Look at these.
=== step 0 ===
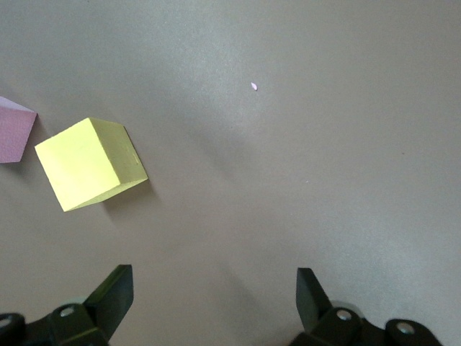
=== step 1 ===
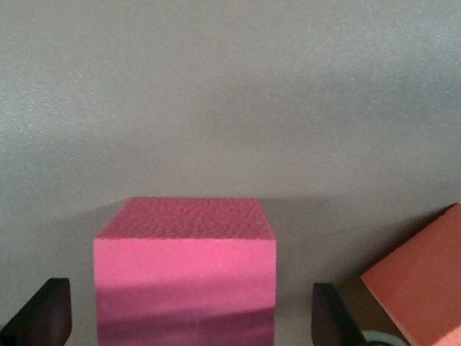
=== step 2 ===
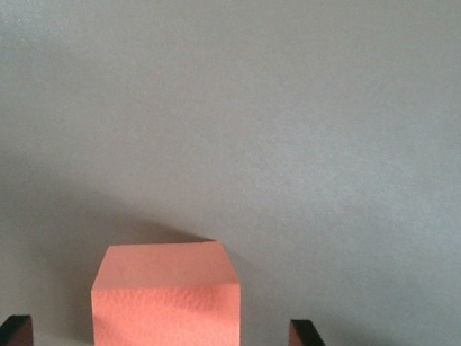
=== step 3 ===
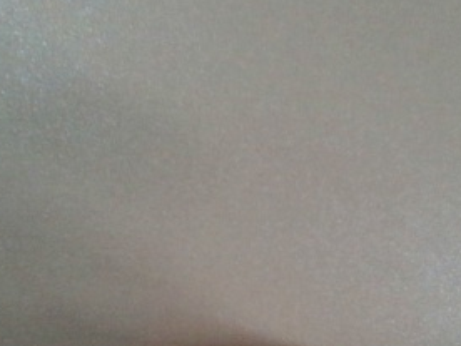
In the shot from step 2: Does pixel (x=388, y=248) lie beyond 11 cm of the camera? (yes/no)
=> Yes
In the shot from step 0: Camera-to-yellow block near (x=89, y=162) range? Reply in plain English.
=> Its depth is about 23.7 cm.
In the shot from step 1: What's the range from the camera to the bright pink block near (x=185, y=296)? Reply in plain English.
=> It's about 13.7 cm away.
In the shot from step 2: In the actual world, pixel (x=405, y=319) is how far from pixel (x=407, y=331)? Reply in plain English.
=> ~0.7 cm
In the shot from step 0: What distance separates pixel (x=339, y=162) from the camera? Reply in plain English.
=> About 27.1 cm.
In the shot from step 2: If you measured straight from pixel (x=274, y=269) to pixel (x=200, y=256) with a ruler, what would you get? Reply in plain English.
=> Roughly 5.3 cm.
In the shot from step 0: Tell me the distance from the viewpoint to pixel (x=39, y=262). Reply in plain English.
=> 31.5 cm.
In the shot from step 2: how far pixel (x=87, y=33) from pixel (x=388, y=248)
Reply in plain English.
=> Looks like 19.9 cm.
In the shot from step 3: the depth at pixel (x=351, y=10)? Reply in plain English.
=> Roughly 18.4 cm from the viewpoint.
